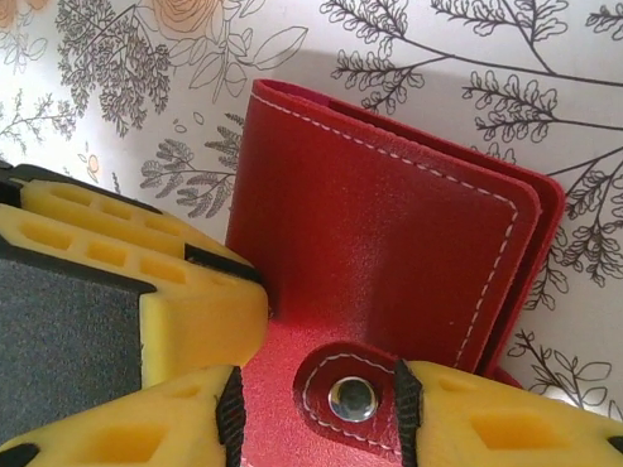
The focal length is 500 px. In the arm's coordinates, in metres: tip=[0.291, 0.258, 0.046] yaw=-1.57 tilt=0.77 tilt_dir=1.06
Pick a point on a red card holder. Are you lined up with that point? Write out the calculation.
Red card holder: pixel (394, 241)
Spot straight below the gripper: (353, 365)
Gap right in the picture ≈ 0.008 m
Gap up in the picture ≈ 0.027 m
Picture right, in the arm's axes = (cos(yaw), sin(yaw)) = (cos(-1.57), sin(-1.57)) = (0.001, -1.000)
Picture up, in the arm's axes = (-sin(yaw), cos(yaw)) = (1.000, 0.001)
Move = gap right × picture right + gap up × picture up = 0.008 × (0.001, -1.000) + 0.027 × (1.000, 0.001) = (0.027, -0.008) m
New position = tip + move = (0.291, 0.258) + (0.027, -0.008) = (0.318, 0.250) m
Distance to move = √(0.027² + (-0.008)²) = 0.028 m
Lined up (within 0.02 m)? 0.028 ≥ 0.02, so no
